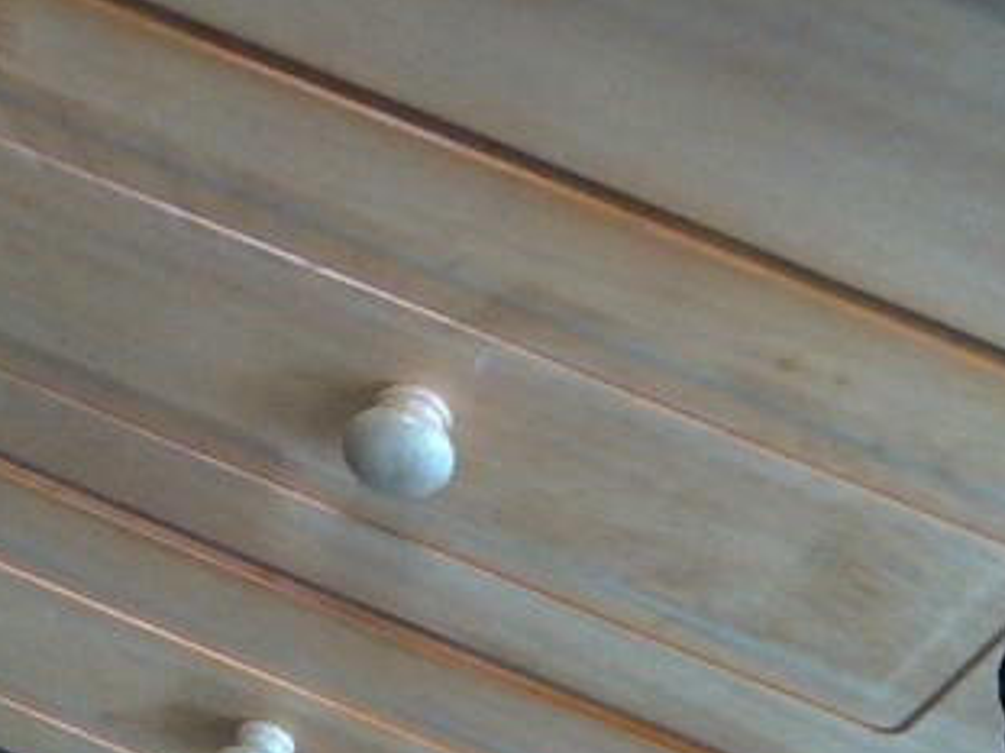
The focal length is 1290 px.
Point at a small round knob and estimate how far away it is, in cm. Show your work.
Pixel: (399, 444)
Edge pixels: (399, 386), (399, 496)
Size in the image = 496 - 386 = 110 px
True size ≈ 2.5 cm
Distance = focal length · true size / size in the image = 1290 · 2.5 / 110 = 29.3 cm
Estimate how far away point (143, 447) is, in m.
0.333
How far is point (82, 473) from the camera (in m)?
0.346
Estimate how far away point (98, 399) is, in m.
0.326
